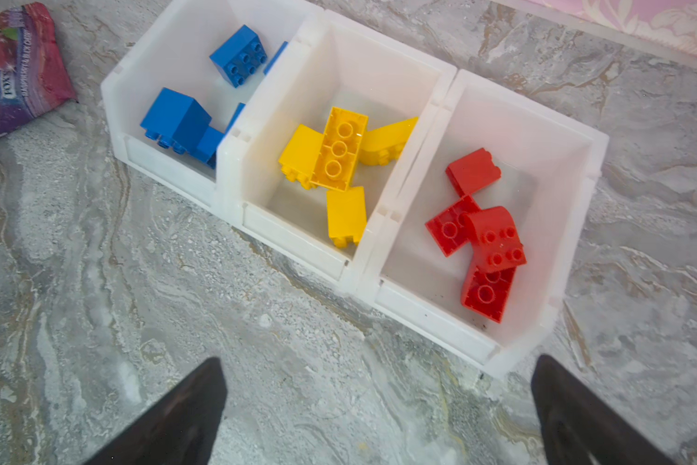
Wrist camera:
The yellow brick at x=347, y=215 lies, in relation to the blue brick at x=239, y=58, on the right side of it in the image.
Looking at the image, the yellow brick at x=347, y=215 is positioned relative to the blue brick at x=239, y=58 in this vertical direction: down.
